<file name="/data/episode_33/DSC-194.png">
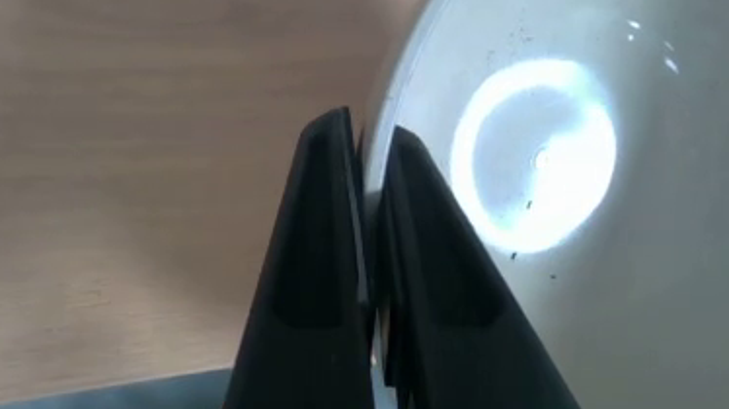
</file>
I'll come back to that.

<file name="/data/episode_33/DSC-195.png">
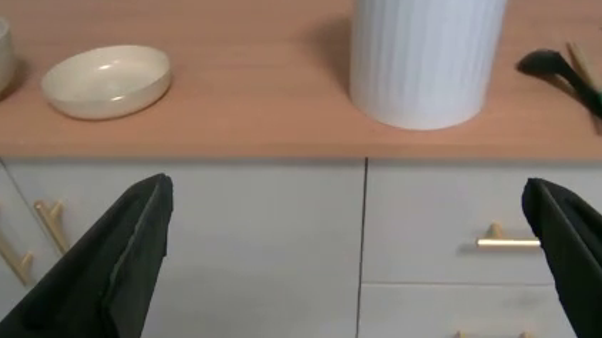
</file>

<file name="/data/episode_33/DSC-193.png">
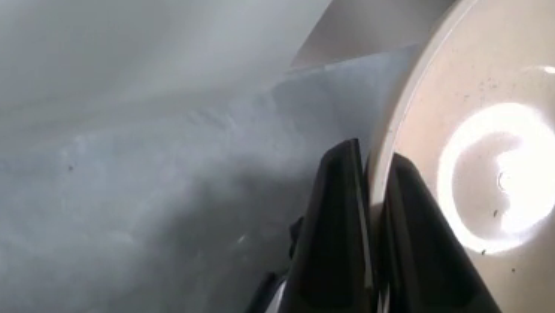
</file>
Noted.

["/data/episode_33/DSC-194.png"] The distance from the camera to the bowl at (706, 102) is seven inches.
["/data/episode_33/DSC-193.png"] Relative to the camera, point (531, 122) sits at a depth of seven inches.
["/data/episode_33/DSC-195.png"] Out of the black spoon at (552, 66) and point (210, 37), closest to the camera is the black spoon at (552, 66).
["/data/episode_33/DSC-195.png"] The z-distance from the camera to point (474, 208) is seventeen inches.
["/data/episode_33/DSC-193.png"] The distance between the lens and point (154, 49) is sixteen inches.
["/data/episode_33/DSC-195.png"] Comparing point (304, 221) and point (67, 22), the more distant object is point (67, 22).
